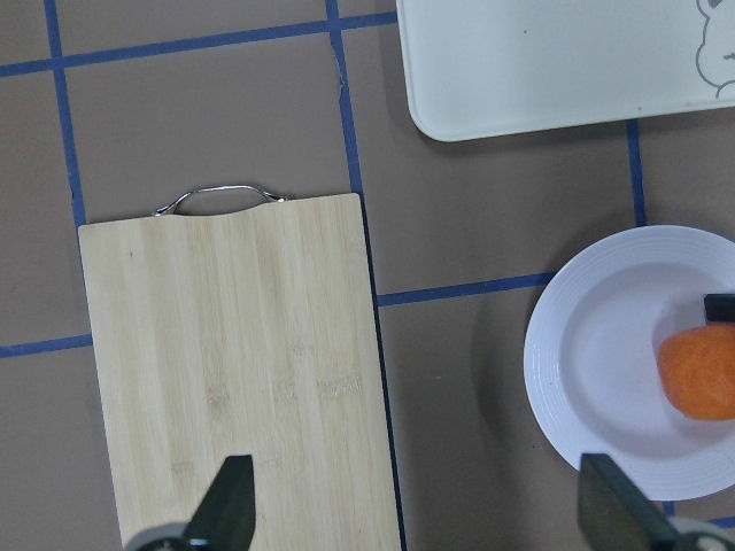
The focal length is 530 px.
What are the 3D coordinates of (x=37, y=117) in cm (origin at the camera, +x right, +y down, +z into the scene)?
(-28.9, -13.6, 45.7)

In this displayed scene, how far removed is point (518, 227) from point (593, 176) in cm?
7.8

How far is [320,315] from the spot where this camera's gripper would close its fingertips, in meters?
0.30

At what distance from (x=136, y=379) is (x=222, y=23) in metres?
0.31

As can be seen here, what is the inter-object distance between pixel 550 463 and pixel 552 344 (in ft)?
0.38

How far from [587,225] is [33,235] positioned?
48.3cm

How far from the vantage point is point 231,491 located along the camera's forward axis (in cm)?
12.6

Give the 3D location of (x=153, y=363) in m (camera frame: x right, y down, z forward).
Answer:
(-0.187, 0.076, 0.453)

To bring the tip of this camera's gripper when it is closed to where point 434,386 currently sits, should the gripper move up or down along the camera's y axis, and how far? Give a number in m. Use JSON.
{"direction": "down", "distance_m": 0.040}

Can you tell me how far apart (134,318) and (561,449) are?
1.234 ft

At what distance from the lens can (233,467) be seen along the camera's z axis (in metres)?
0.14

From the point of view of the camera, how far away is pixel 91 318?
451 mm

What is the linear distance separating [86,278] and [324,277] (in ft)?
0.66

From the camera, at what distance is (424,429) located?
0.47 metres

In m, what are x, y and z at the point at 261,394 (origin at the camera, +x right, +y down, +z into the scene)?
(-0.096, 0.103, 0.456)

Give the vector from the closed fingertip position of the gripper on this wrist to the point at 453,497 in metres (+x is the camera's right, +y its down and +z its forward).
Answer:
(0.060, 0.141, 0.313)

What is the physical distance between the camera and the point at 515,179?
46.1 centimetres

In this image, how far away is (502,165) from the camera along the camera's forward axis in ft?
1.51

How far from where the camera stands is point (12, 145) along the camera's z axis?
458mm

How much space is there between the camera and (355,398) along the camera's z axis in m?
0.46

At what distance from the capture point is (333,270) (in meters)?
0.45

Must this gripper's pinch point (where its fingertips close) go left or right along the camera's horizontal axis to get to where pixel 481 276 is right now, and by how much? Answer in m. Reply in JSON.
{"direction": "right", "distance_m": 0.084}
